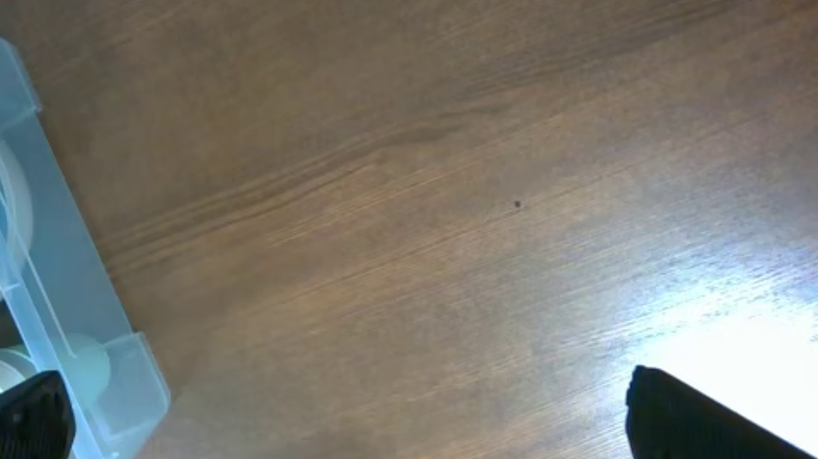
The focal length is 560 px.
Camera view: the container at pixel (55, 294) left or right of the gripper?
Left.
How much more must the gripper move forward for its fingers to be level with the container at pixel (55, 294)? Use centimetres. No need to be exact.
About 24 centimetres.
